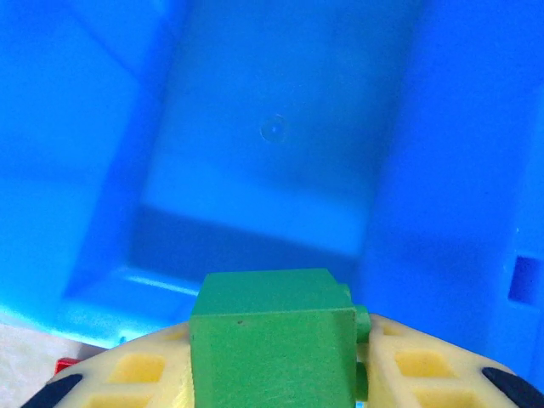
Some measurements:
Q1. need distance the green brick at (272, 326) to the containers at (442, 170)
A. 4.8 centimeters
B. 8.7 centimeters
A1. B

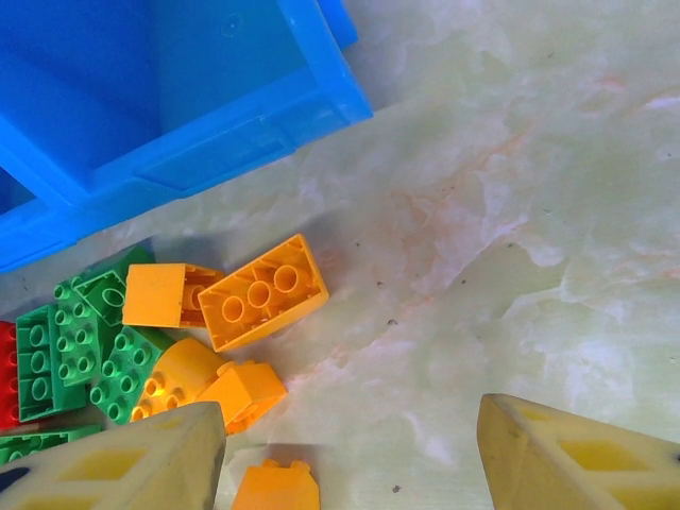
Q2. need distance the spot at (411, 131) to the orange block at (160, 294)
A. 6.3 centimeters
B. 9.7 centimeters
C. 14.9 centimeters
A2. C

